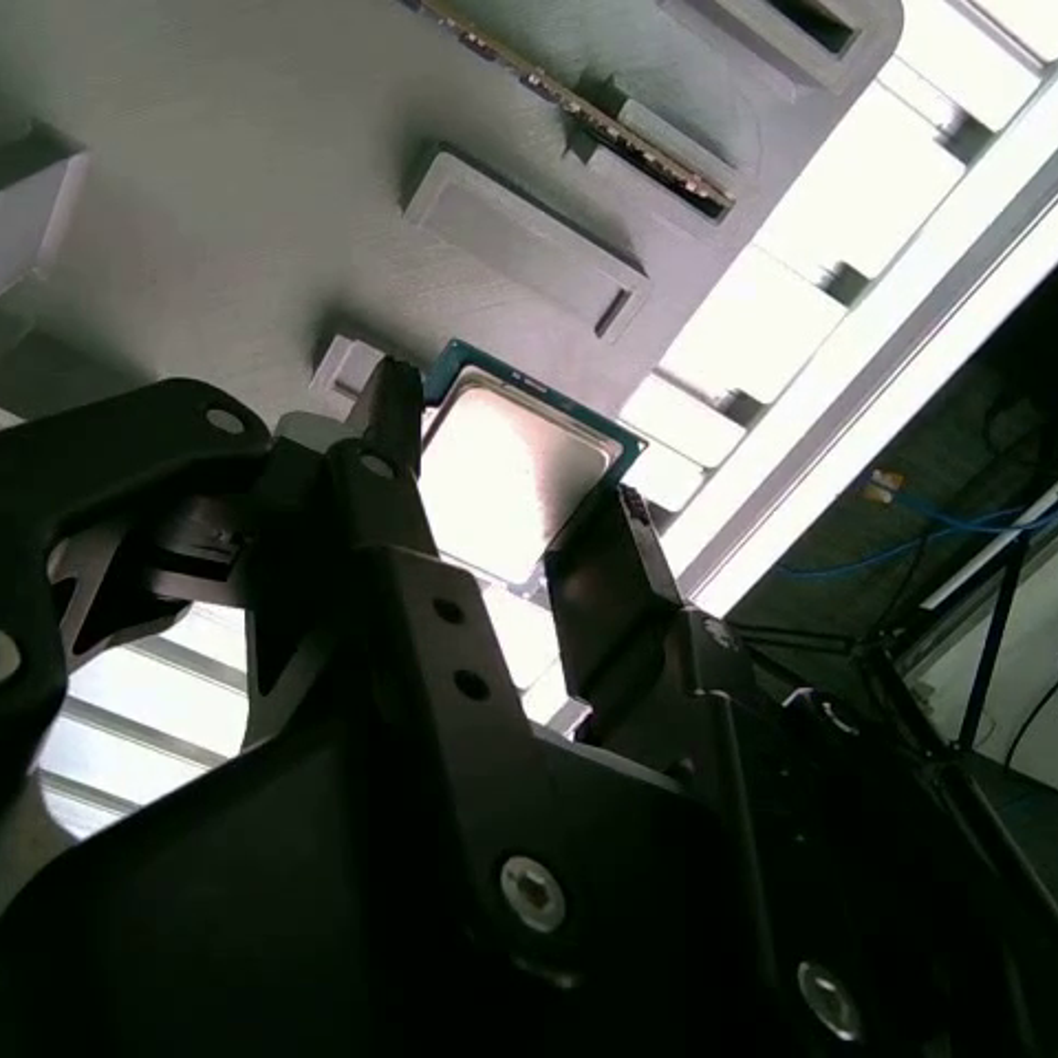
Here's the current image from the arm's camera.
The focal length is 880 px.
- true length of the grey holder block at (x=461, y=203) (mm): 58
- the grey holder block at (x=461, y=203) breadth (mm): 17
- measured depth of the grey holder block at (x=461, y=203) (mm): 192
